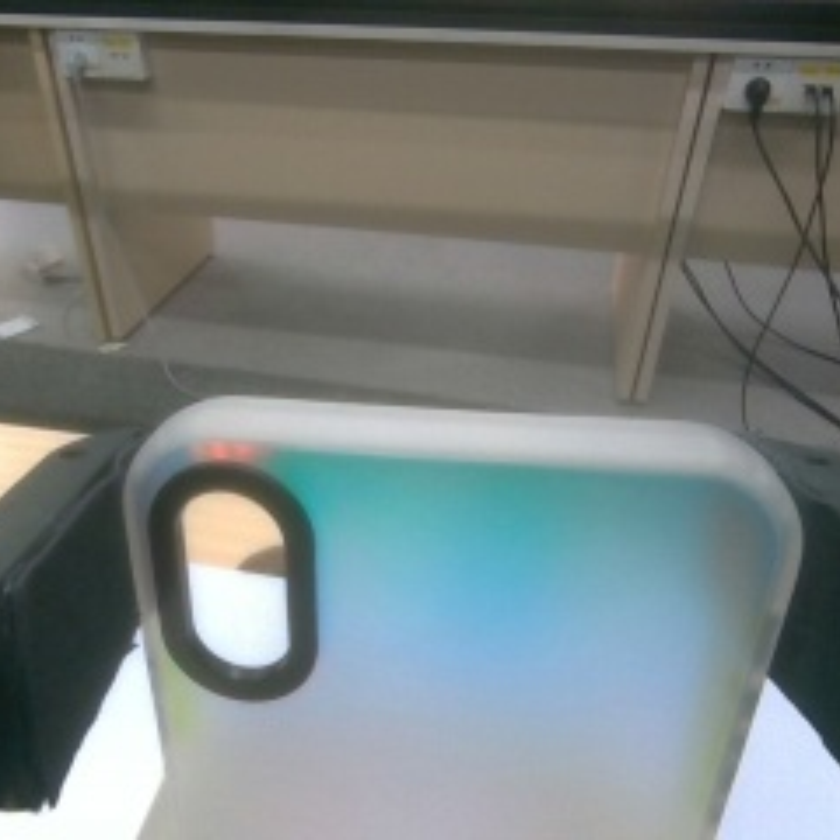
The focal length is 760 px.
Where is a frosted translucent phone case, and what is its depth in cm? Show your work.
Pixel: (547, 568)
Opposite edges: (145, 619), (778, 619)
Size in pixels = 778 - 145 = 633 px
Physical size: about 6.7 cm
Distance = focal length * physical size / size in pixels = 760 * 6.7 / 633 = 8.0 cm
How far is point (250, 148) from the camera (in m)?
1.50
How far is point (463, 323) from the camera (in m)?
1.92
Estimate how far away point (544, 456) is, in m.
0.07
